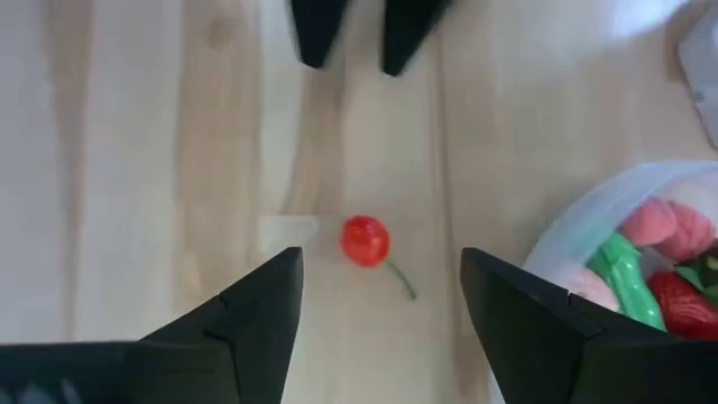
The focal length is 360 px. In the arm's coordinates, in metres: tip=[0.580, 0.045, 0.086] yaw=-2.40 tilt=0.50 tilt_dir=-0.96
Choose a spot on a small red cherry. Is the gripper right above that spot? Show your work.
Small red cherry: at (365, 240)
Going straight down, the gripper lands at: (373, 260)
Error right in the image ≈ -0.004 m
Error up in the image ≈ 0.009 m
Image right, in the arm's axes = (cos(yaw), sin(yaw)) = (cos(-2.40), sin(-2.40)) = (-0.737, -0.675)
Image up, in the arm's axes = (-sin(yaw), cos(yaw)) = (0.675, -0.737)
Move = error right * image right + error up * image up = -0.004 * (-0.737, -0.675) + 0.009 * (0.675, -0.737) = (0.009, -0.004) m
Goal = tip + move = (0.580, 0.045) + (0.009, -0.004) = (0.589, 0.041) m
Length of the move = sqrt(0.009^2 + (-0.004)^2) = 0.010 m
Lined up (within 0.02 m)? 0.010 < 0.02, so yes
